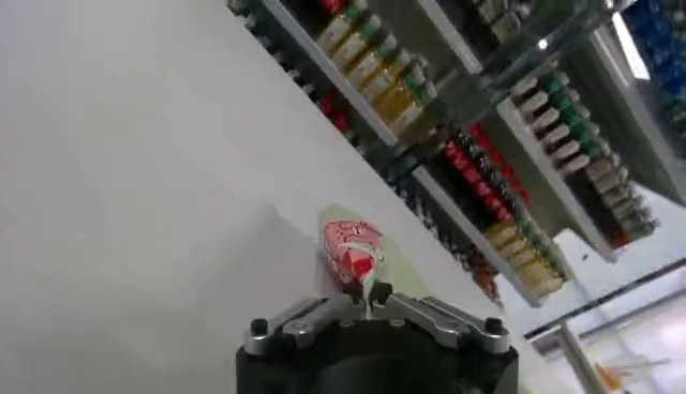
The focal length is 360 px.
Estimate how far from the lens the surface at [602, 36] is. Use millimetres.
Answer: The surface at [602, 36] sits about 1144 mm away.
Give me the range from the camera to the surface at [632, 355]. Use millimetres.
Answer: It's roughly 2406 mm from the lens.
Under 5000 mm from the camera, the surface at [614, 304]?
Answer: Yes.
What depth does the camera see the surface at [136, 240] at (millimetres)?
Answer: 172 mm from the camera.
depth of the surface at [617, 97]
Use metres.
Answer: Around 1.272 m.
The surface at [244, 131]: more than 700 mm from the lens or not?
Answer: No.
